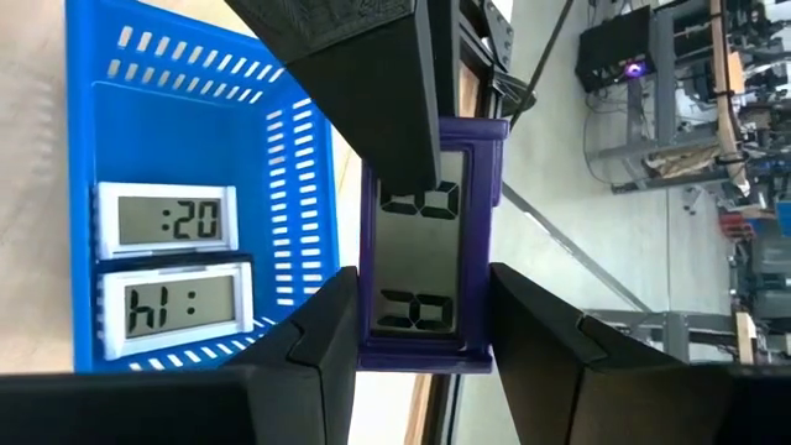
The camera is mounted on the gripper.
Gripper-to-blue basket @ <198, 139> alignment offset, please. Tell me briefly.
12.1 centimeters left and 2.0 centimeters up should do it.

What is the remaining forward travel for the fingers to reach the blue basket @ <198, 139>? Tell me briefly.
The blue basket @ <198, 139> is 13.1 centimeters ahead.

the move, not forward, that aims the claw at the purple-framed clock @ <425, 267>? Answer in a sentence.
Move 0.3 centimeters left and 1.1 centimeters up to align with the purple-framed clock @ <425, 267>.

